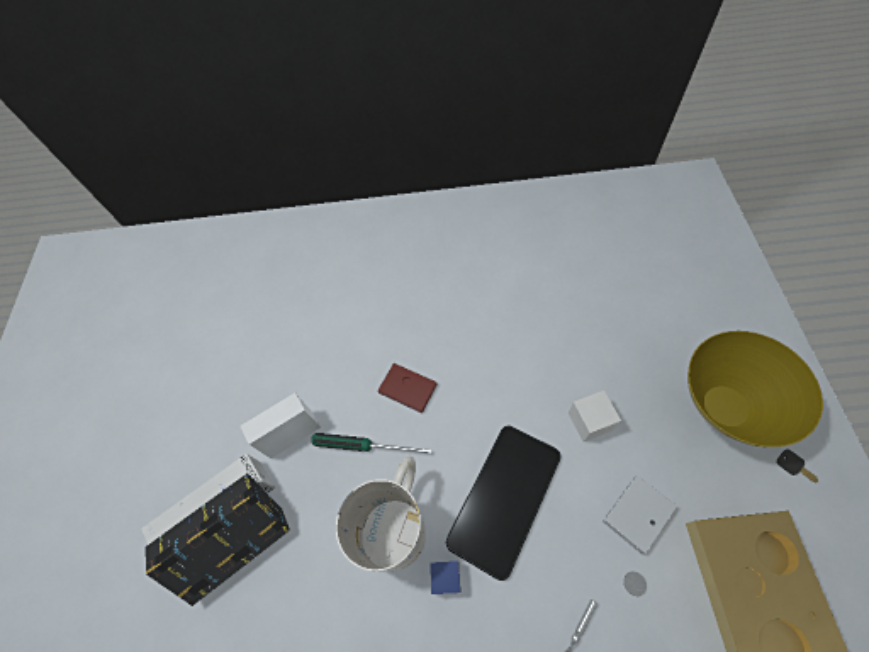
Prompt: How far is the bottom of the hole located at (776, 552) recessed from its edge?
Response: 2 cm

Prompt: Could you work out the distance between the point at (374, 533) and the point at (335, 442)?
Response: 11 cm

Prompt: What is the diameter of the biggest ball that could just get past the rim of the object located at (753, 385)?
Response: 13 cm

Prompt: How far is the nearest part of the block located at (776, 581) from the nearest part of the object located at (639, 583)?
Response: 6 cm

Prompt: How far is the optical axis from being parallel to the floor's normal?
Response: 29°

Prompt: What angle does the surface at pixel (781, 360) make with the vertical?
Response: 25°

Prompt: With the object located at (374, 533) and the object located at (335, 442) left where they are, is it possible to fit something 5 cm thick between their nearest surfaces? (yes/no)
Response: no

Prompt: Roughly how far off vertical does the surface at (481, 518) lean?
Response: 90°

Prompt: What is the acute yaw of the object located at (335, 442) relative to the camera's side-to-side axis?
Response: 7°

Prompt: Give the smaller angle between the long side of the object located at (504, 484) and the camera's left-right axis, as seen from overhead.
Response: 61°

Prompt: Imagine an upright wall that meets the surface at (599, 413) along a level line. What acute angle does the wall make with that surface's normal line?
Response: 0°

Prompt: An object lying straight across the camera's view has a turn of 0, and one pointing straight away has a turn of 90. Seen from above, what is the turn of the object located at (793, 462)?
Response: 47°

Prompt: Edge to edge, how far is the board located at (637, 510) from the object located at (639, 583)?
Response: 2 cm

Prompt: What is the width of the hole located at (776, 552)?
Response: 4 cm

